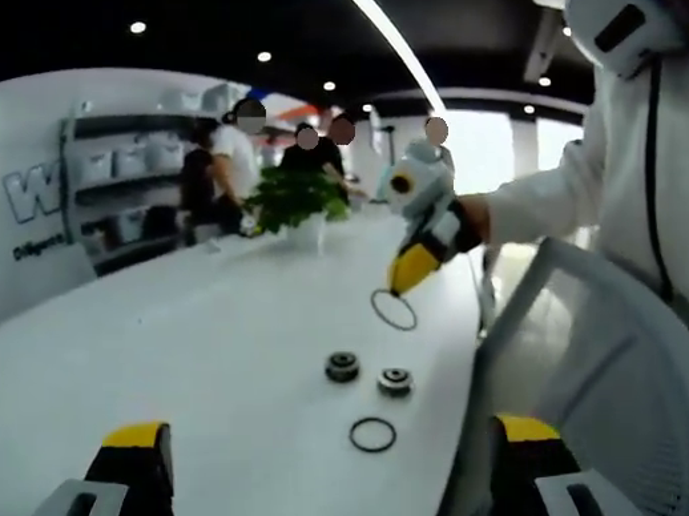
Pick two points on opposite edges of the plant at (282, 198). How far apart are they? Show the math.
Real size ≈ 32.6 cm
Opposite edges: (245, 206), (338, 187)
Size in the image = sqrt((338 - 245)^2 + (206 - 187)^2) = 95 px
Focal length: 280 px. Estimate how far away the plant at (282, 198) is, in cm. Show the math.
Depth = focal length * real size / size in the image = 280 * 32.6 / 95 = 96.1 cm
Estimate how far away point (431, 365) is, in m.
0.349
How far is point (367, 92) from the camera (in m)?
3.997
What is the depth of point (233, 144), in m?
1.489
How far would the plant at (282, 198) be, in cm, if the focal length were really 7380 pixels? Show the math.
Depth = focal length * real size / size in the image = 7380 * 32.6 / 95 = 2532.5 cm
